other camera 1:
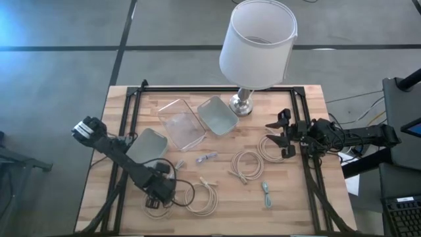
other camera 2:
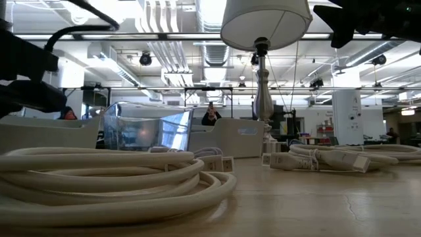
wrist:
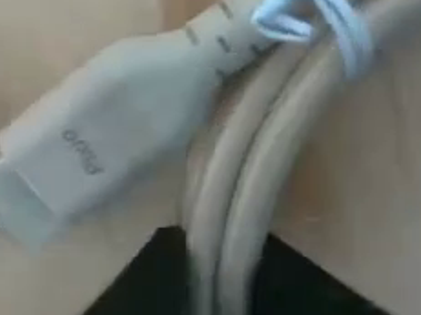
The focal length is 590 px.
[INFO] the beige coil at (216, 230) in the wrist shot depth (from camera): 96mm
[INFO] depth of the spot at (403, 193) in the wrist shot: 118mm
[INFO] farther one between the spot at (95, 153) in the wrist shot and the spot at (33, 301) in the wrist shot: the spot at (33, 301) in the wrist shot
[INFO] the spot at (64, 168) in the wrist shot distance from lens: 96mm
